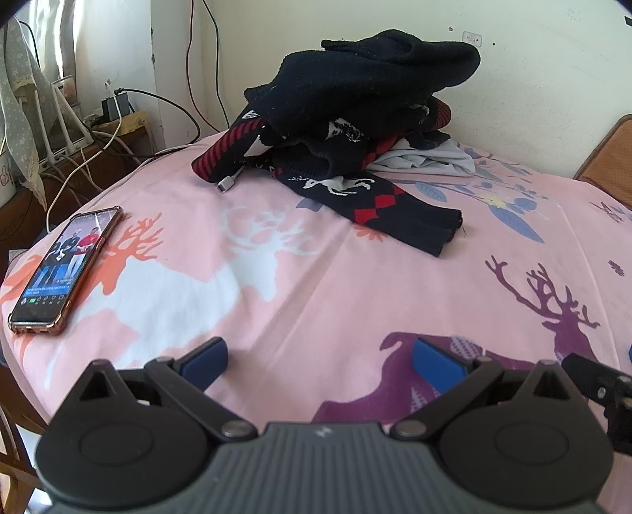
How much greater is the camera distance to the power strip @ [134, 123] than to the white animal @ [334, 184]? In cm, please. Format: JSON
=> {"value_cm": 21}
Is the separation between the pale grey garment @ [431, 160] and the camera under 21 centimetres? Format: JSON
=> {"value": false}
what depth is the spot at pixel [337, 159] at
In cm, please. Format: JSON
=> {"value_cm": 27}
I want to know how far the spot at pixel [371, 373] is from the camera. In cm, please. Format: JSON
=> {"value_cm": 14}
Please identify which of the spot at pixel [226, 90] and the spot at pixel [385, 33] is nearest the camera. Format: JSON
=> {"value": "spot at pixel [385, 33]"}
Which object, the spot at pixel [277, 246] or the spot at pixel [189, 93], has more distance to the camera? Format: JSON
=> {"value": "spot at pixel [189, 93]"}
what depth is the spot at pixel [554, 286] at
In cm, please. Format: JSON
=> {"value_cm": 18}
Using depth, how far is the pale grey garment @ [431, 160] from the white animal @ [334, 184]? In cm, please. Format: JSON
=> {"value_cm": 15}
